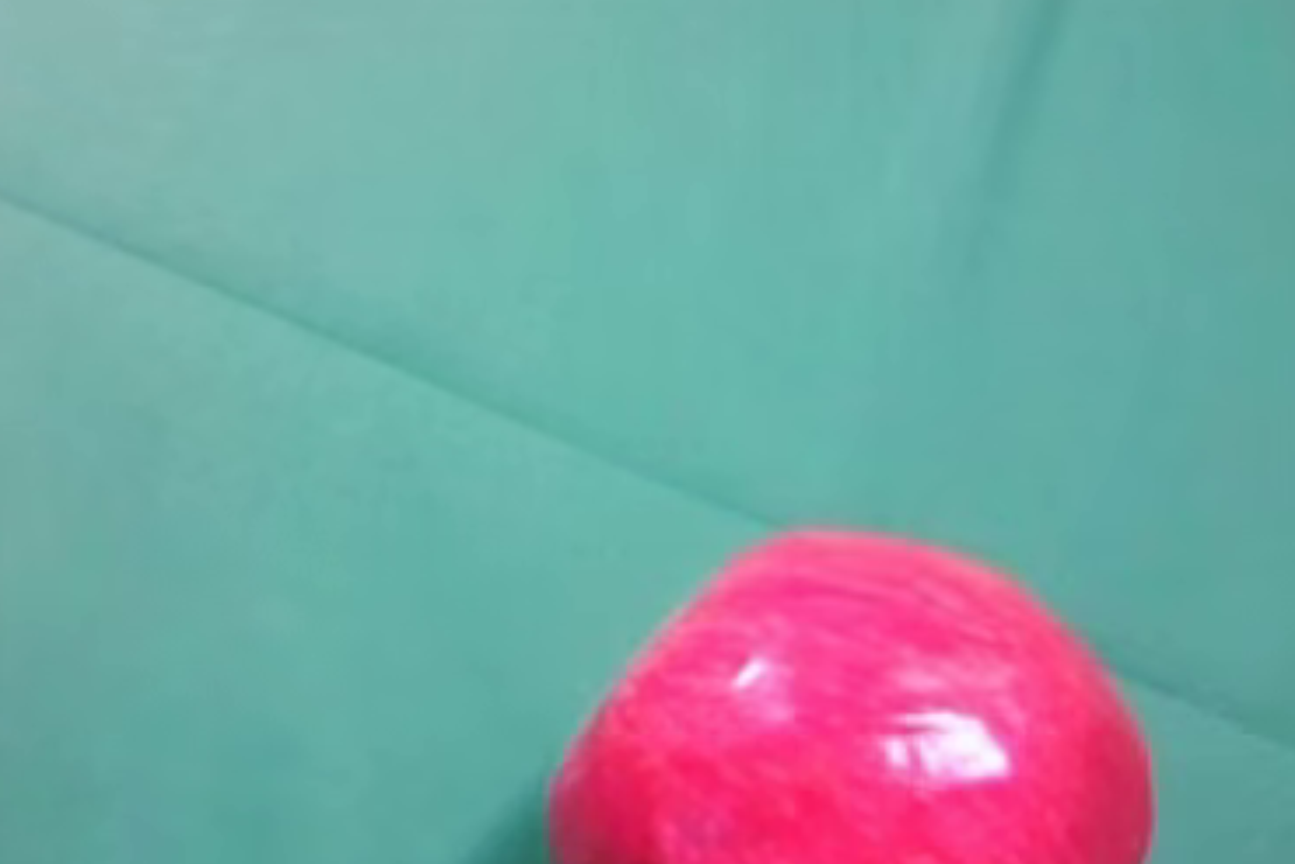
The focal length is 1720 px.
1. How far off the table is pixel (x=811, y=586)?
0.069 metres
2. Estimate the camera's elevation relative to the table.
0.281 metres
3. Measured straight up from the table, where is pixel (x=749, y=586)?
0.066 metres
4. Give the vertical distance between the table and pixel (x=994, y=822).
0.077 metres
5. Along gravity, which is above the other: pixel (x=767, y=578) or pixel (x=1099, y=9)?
pixel (x=767, y=578)
